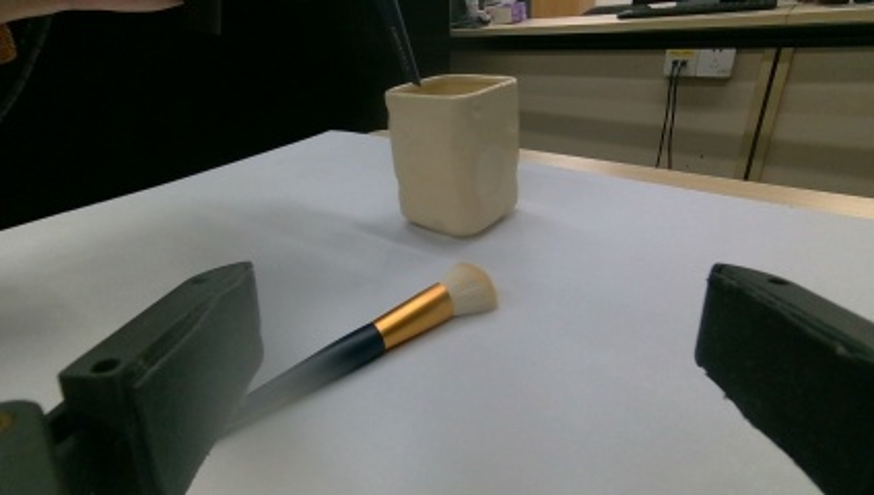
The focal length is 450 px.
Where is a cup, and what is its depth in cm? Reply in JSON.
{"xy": [454, 153], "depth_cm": 31.1}
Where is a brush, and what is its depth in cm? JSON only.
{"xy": [398, 326], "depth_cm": 24.3}
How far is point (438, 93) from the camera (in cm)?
37.4
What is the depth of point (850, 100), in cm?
111.0
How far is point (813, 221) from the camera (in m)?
0.33
